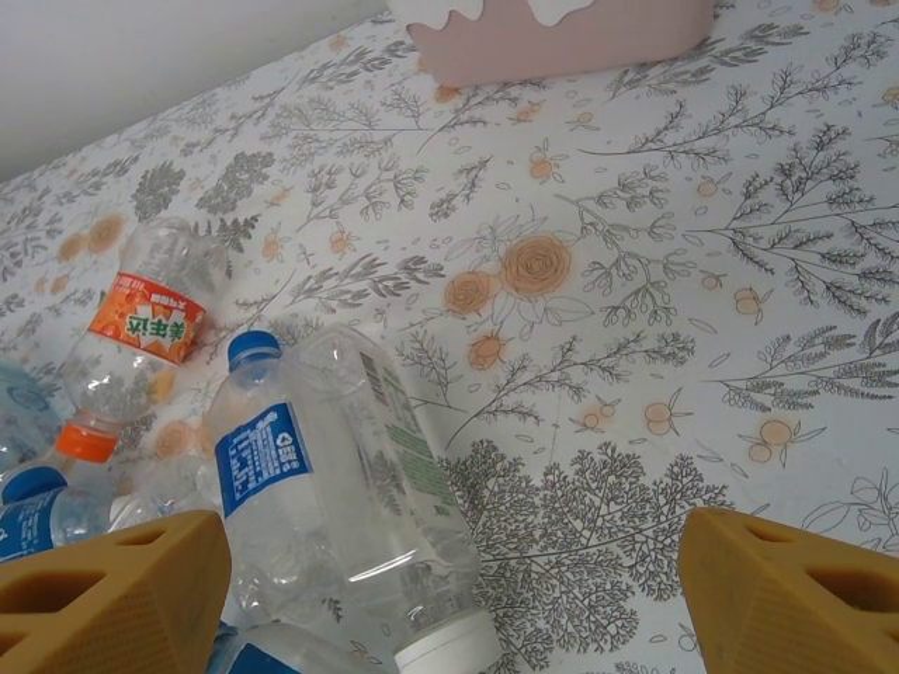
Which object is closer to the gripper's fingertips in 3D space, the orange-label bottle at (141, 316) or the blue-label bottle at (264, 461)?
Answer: the blue-label bottle
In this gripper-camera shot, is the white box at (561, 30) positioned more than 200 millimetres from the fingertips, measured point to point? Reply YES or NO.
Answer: YES
